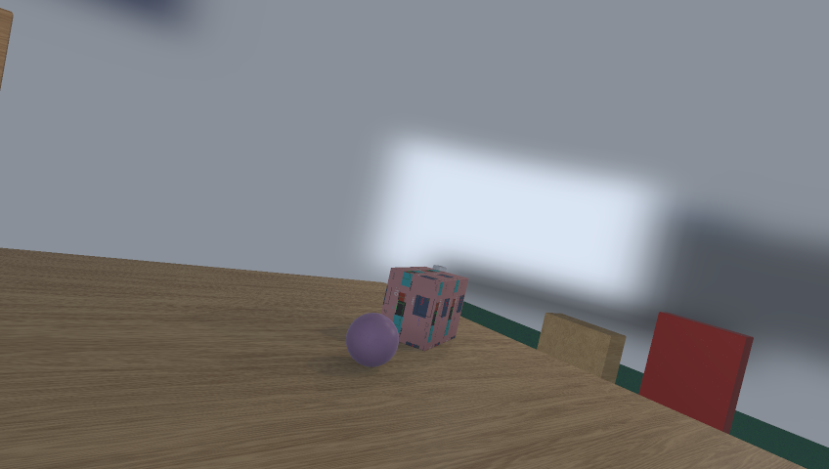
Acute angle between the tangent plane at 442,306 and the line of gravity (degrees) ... 0
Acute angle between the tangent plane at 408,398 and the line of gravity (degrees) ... 90
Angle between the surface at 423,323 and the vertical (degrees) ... 0
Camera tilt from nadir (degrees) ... 87
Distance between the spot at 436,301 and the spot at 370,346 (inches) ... 5.8
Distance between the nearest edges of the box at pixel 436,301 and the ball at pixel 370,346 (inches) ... 3.5
